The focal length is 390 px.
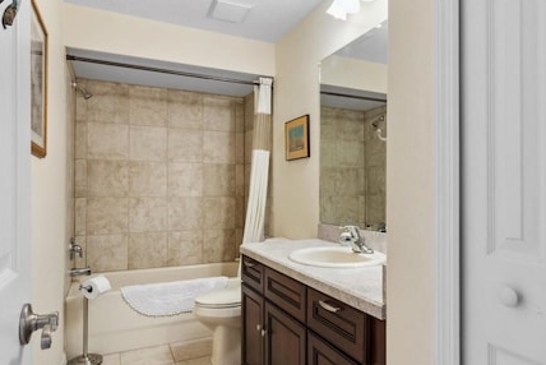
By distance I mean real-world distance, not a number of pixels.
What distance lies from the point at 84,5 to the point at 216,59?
2.95ft

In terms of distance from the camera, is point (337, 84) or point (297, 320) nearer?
point (297, 320)

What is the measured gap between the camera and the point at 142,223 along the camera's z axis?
3.74 meters

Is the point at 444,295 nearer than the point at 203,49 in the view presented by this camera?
Yes

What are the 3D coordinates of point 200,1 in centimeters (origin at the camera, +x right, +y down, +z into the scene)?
(-45, -116, 260)

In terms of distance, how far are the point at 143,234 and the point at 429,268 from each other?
3.24 m

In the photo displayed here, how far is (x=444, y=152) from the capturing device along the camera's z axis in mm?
887

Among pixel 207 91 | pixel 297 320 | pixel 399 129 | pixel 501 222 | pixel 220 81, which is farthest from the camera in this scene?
pixel 207 91

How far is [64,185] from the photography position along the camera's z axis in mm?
2645

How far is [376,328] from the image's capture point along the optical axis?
1.15m

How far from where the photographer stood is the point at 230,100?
4112 millimetres

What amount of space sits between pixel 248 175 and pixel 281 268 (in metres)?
2.37

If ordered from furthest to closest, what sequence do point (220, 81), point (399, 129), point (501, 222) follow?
point (220, 81) > point (399, 129) > point (501, 222)

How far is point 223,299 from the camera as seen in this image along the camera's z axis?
2581mm

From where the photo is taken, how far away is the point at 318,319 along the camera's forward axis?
146 cm

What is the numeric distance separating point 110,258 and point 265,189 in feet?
5.39

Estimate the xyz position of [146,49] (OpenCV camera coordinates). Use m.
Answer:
(-0.89, -0.94, 2.88)

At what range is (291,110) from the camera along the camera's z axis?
9.64 feet

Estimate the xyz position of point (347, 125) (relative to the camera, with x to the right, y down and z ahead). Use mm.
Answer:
(464, -344, 2355)

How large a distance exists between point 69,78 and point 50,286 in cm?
168

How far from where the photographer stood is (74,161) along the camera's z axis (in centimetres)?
348

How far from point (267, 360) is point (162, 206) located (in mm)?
2253

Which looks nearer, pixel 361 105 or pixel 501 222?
pixel 501 222
